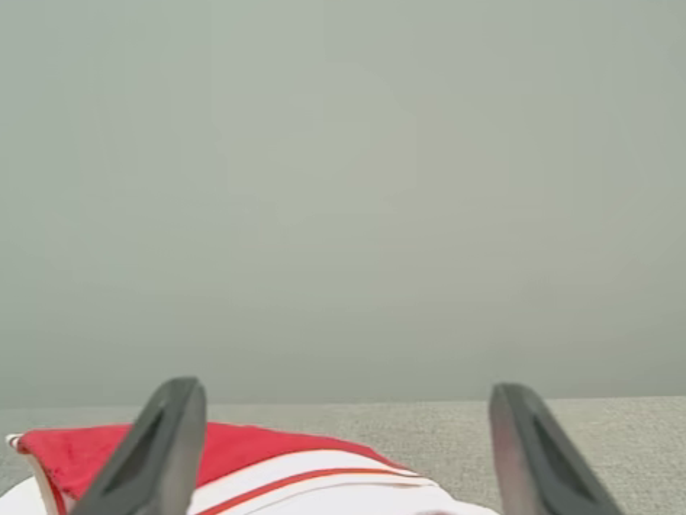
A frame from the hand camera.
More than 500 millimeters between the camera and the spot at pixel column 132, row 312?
Yes.
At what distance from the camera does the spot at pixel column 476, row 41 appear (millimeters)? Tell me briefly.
It's about 582 millimeters away.
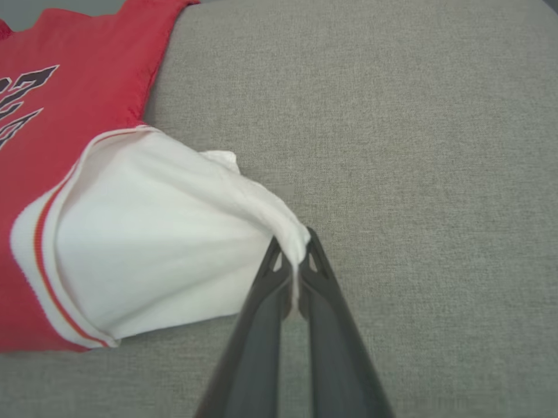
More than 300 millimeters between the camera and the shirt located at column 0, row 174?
No.
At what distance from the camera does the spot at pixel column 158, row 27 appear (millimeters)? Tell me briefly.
It's about 261 millimeters away.
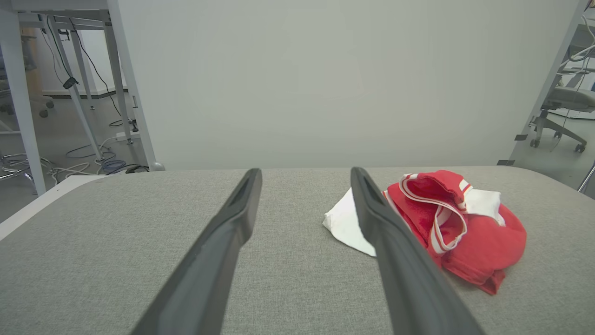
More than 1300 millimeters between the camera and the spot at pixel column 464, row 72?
No.
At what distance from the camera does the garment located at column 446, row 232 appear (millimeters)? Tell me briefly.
It's about 260 millimeters away.
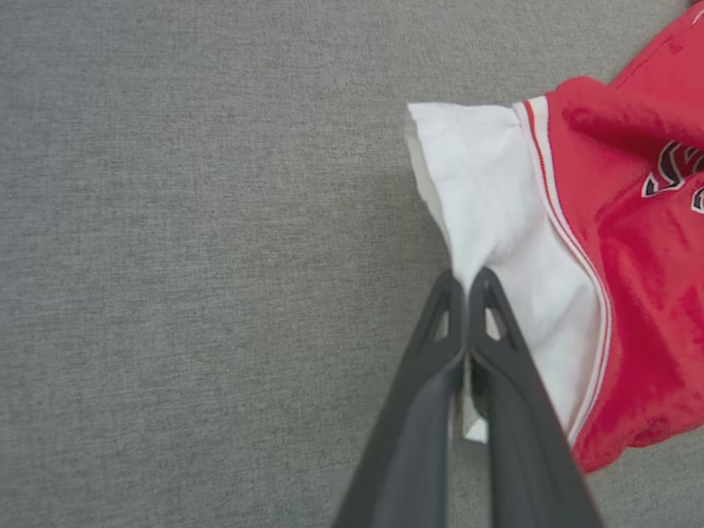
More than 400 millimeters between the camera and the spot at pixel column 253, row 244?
No.
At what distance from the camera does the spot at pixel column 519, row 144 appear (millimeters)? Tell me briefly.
It's about 154 millimeters away.
